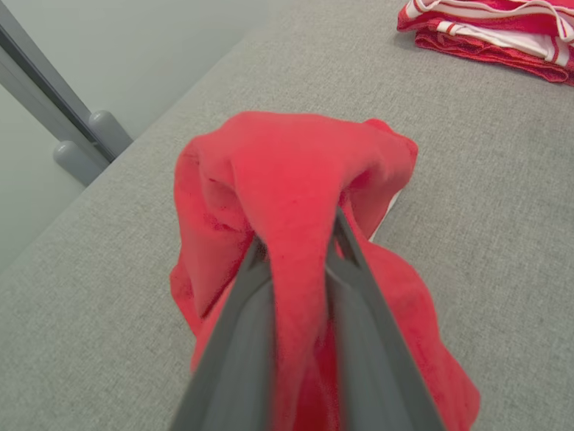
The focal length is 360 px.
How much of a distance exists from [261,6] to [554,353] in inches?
30.09

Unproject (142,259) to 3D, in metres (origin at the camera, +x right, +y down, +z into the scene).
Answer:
(-0.106, 0.032, 0.275)

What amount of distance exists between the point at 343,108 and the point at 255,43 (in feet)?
0.555

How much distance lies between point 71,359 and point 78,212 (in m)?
0.132

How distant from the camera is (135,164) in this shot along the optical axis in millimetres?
338

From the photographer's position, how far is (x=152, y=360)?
0.765 ft

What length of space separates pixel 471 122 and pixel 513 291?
13.5 cm

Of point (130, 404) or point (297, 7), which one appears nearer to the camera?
point (130, 404)

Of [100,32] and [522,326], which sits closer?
[522,326]

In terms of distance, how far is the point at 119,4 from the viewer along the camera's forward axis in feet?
1.690

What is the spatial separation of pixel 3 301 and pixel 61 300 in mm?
64

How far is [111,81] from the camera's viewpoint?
0.564 meters

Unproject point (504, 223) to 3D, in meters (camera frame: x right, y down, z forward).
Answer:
(0.144, 0.005, 0.229)

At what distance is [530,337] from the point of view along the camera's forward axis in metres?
0.197

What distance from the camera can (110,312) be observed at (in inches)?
10.16

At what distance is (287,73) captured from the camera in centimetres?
34.7

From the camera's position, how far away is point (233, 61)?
395 millimetres

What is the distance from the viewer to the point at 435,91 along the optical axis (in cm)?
29.3

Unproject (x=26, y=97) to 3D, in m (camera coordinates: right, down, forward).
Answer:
(-0.349, -0.158, 0.485)

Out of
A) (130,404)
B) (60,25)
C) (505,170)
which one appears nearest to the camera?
(130,404)

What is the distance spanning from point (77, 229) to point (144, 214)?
0.066 m

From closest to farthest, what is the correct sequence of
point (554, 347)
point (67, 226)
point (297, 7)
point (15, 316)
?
point (554, 347) < point (15, 316) < point (67, 226) < point (297, 7)

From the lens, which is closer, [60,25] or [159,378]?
[159,378]
